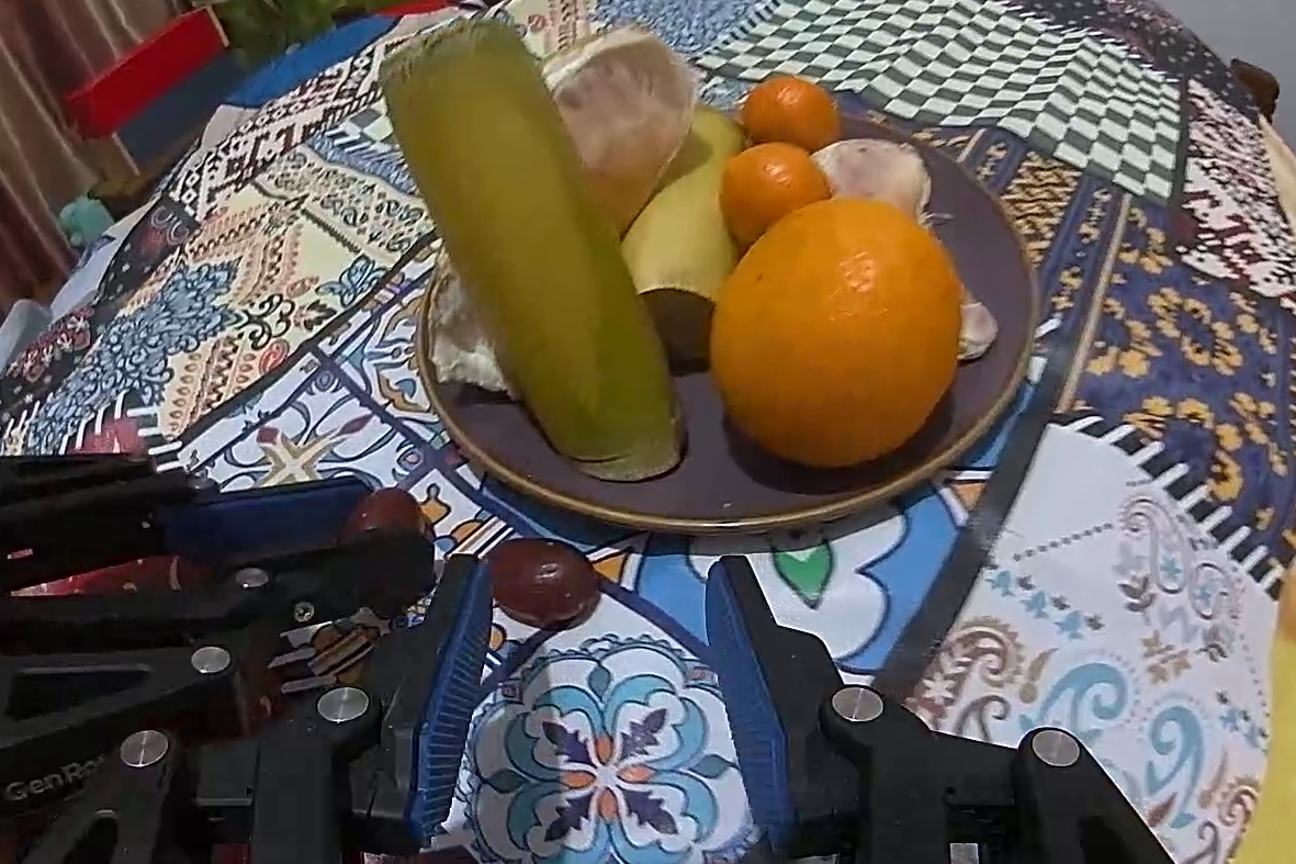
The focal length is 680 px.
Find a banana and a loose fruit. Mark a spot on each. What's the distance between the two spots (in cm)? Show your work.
Banana: pixel (683, 224), depth ≈ 18.5 cm
Loose fruit: pixel (543, 581), depth ≈ 14.8 cm
Gap across the image ≈ 9.7 cm
Depth gap = 18.5 − 14.8 = 3.7 cm
Distance = √(gap across the image² + depth gap²) = √(9.7² + 3.7²) = 10.4 cm
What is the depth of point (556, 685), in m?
0.139
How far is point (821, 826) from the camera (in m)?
0.064
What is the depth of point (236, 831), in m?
0.061
